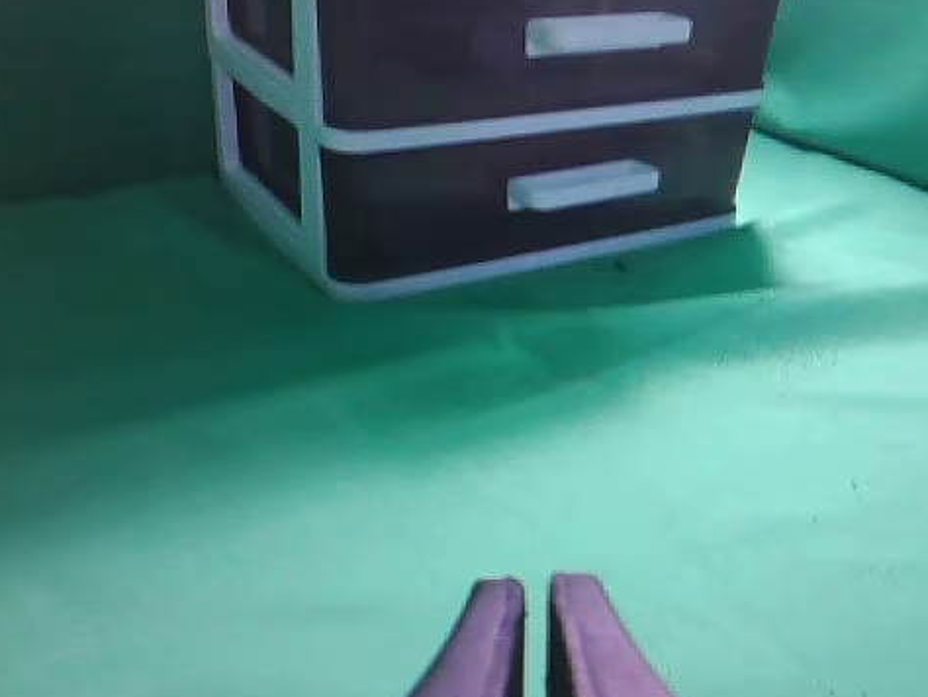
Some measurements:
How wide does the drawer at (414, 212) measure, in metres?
0.077

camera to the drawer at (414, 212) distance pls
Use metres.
0.573

